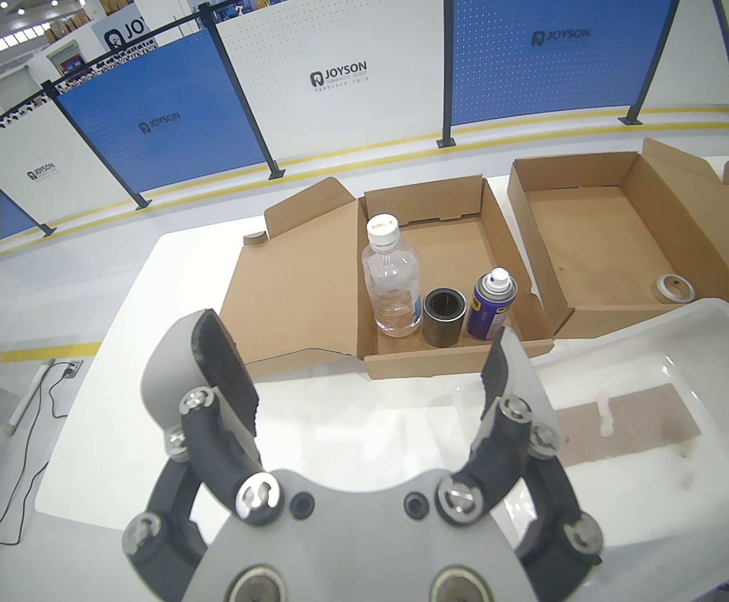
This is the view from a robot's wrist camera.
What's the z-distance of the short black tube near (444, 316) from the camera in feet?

1.0

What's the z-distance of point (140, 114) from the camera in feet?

6.6

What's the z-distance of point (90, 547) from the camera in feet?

1.0

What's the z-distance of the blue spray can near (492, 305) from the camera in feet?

1.0

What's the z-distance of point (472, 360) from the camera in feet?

1.0

